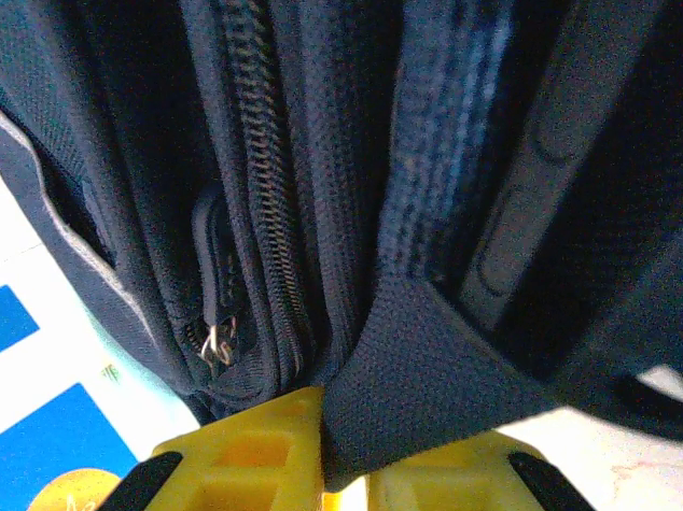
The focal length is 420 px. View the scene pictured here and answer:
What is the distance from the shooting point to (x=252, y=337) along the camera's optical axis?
0.099 m

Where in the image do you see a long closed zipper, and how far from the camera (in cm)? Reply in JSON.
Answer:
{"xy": [262, 192], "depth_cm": 6.2}

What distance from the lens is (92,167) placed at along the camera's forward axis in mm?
64

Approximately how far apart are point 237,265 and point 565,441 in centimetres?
10.6

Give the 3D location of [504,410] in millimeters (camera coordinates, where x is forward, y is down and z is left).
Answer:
(48, 18, -19)

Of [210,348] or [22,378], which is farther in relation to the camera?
[22,378]

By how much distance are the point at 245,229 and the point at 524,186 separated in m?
0.042

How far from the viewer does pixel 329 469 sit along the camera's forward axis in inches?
2.97

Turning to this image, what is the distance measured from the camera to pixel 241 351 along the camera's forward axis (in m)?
0.103

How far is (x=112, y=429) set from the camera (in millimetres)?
683

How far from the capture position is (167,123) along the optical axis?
0.066 m

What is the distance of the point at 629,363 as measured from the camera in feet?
0.147

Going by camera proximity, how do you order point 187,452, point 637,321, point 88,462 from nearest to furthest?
point 637,321, point 187,452, point 88,462

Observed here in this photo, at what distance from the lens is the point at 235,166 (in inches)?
2.37

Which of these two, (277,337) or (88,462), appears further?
(88,462)

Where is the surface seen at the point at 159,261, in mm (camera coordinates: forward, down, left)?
(78, 1, 34)

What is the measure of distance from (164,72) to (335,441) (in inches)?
2.50

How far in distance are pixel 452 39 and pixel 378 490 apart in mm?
58

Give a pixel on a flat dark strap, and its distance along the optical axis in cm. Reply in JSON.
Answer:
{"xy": [429, 374], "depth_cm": 5.3}
